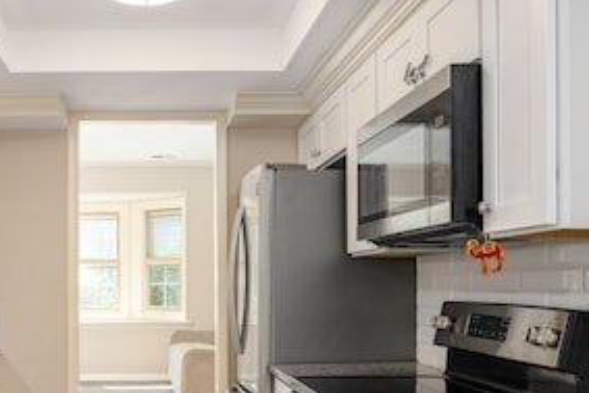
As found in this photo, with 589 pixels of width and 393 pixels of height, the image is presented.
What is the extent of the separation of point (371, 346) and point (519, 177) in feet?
4.58

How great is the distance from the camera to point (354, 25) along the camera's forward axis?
104 inches

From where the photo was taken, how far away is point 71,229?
3.53 m

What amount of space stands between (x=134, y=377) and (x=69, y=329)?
364 cm

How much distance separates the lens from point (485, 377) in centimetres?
224

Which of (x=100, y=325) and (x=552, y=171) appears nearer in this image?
(x=552, y=171)

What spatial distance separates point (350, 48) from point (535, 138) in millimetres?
1259

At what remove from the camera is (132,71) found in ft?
9.91

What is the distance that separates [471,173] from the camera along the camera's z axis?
1819 millimetres

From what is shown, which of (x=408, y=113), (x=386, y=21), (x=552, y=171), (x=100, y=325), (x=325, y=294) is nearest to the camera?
(x=552, y=171)

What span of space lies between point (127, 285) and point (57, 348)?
3744 mm

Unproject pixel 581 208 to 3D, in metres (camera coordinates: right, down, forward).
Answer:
(0.59, 0.04, 1.56)

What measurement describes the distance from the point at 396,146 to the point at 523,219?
0.60m

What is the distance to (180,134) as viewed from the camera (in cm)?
588

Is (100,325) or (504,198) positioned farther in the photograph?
(100,325)

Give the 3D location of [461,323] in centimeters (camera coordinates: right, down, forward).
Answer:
(55, 44, 238)

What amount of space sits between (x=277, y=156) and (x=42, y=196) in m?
1.34

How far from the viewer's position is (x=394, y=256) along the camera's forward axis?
2939 mm

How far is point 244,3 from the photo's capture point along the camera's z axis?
287 centimetres

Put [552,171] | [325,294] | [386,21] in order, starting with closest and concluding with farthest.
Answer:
[552,171] → [386,21] → [325,294]

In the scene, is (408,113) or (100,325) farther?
(100,325)

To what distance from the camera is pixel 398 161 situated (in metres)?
2.16

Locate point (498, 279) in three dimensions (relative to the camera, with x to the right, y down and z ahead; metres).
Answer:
(0.65, 0.29, 2.35)
